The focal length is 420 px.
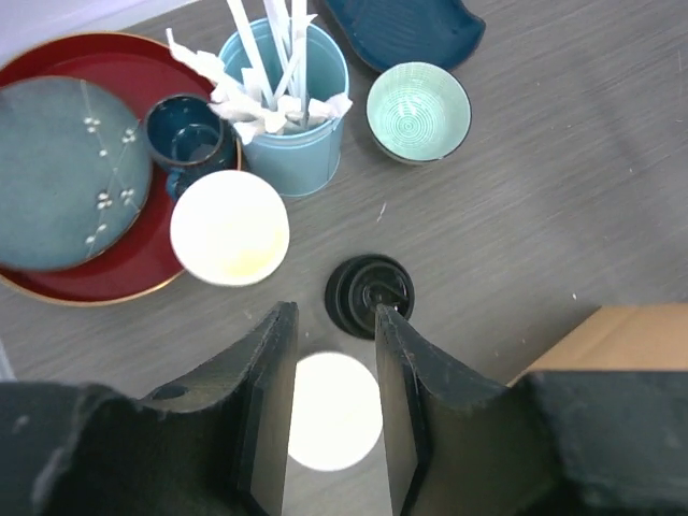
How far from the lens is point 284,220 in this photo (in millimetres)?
331

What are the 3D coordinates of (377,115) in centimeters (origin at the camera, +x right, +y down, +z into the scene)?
(3.6, -15.8, 45.9)

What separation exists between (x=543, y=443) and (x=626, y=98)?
62.8 centimetres

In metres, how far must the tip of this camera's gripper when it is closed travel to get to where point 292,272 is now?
0.32

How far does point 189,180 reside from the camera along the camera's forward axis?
1.413ft

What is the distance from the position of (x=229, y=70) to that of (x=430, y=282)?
291 millimetres

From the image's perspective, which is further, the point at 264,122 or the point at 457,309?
the point at 457,309

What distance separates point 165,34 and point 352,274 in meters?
0.36

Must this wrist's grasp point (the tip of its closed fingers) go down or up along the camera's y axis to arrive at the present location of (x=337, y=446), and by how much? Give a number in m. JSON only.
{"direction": "down", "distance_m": 0.127}

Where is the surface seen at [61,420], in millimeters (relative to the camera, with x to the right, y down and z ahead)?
(-22, 12, 32)

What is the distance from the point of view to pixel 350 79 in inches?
19.66

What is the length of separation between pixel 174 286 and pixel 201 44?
286 mm

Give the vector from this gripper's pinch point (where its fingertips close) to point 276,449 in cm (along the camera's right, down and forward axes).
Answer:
(-1.3, 2.8, -4.8)

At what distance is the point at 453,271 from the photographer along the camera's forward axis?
0.47 m

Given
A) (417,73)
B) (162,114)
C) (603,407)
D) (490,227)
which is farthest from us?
(490,227)

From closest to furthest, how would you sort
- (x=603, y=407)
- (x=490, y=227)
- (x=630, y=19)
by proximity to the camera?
1. (x=603, y=407)
2. (x=490, y=227)
3. (x=630, y=19)

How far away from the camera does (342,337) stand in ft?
1.50

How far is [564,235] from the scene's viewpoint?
1.606ft

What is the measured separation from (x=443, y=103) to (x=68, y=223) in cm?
42.3

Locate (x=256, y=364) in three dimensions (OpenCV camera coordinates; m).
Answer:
(-0.019, 0.022, 0.090)

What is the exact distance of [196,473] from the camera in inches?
2.19

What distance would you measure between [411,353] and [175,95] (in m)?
0.41

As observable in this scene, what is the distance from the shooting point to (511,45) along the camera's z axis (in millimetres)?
521

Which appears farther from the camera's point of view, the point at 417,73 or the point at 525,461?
the point at 417,73

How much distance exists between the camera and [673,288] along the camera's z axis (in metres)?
0.49

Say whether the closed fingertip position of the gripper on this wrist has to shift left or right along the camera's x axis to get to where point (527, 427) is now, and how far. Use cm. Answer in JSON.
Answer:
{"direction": "right", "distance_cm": 2.0}

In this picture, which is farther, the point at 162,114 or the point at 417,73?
the point at 417,73
